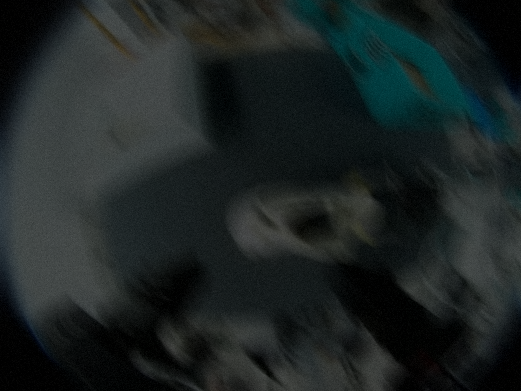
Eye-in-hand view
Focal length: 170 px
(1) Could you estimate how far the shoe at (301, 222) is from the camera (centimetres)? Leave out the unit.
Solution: 28.8
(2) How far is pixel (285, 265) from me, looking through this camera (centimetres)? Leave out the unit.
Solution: 31.9
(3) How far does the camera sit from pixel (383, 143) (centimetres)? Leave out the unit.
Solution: 31.6
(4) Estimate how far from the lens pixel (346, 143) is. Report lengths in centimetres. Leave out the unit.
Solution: 32.0
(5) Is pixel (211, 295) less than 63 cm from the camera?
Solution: Yes
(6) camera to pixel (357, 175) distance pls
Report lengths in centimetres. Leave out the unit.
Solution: 31.8
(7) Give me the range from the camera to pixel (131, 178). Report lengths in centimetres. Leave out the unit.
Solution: 33.4
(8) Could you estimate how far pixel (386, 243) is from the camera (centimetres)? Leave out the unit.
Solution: 31.1
